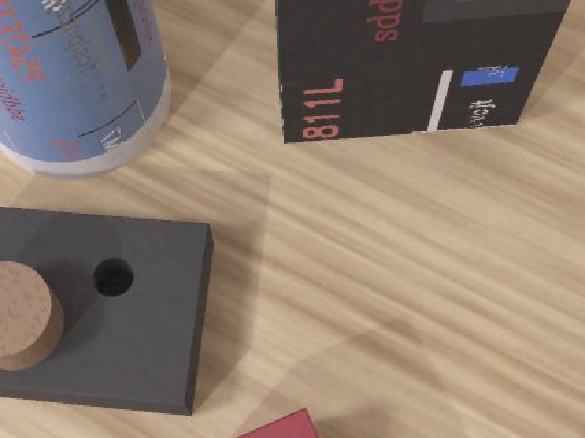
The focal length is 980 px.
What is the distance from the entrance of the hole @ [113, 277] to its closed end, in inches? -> Approx. 0.6 in
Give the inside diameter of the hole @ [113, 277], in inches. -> Approx. 0.5 in
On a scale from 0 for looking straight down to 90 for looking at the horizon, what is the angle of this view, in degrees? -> Approx. 22°
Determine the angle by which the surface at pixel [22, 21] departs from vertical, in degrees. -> Approx. 0°
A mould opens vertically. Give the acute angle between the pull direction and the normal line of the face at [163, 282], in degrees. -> Approx. 0°
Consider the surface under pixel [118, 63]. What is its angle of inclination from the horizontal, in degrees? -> Approx. 90°
